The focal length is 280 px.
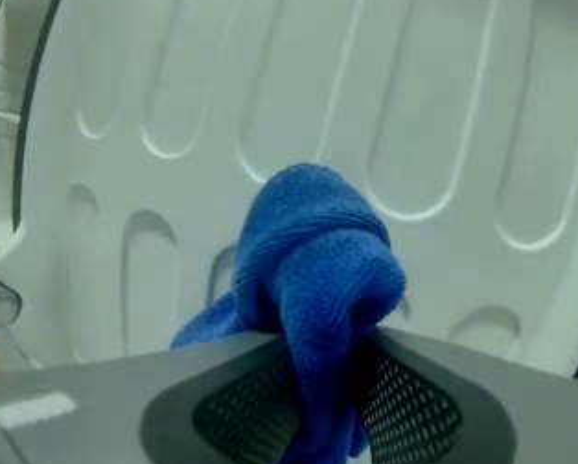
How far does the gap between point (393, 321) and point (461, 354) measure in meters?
0.048

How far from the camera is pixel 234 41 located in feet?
0.374

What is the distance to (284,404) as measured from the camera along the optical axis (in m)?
0.098

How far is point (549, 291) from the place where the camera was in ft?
0.323

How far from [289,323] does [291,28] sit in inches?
4.76

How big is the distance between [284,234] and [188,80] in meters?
0.096

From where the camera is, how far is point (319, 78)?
10.7cm

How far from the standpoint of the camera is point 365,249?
0.278 ft

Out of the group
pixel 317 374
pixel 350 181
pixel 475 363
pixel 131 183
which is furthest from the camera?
pixel 131 183

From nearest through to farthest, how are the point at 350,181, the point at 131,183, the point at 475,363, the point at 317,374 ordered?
the point at 475,363 < the point at 317,374 < the point at 350,181 < the point at 131,183

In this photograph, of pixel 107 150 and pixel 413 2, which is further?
pixel 107 150

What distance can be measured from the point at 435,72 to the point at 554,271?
0.357 ft

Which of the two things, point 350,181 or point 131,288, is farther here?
point 131,288

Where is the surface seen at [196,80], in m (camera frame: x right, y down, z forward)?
(-0.048, -0.073, 0.124)

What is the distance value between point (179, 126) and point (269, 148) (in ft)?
0.165

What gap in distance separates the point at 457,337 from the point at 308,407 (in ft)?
0.246

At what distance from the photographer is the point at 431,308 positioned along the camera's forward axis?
116 mm

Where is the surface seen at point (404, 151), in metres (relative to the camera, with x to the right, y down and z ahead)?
(0.047, -0.033, 0.105)

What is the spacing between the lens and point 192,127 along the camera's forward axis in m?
0.129

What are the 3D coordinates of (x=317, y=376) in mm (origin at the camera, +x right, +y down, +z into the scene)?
(9, 50, 93)

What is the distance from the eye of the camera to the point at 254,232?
3.85 inches

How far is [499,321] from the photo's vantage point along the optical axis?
0.109m

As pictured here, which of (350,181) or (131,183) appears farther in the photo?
(131,183)
